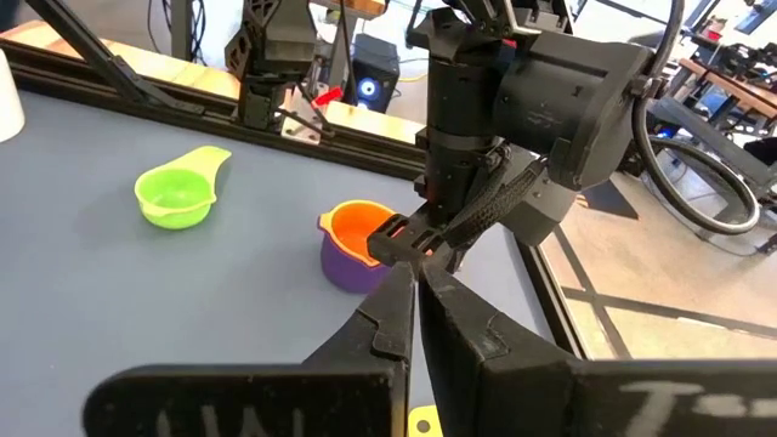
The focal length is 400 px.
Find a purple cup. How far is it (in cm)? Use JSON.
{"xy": [350, 267], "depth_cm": 36.1}
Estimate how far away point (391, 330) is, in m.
0.07
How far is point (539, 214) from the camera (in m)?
0.27
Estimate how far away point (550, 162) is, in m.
0.21
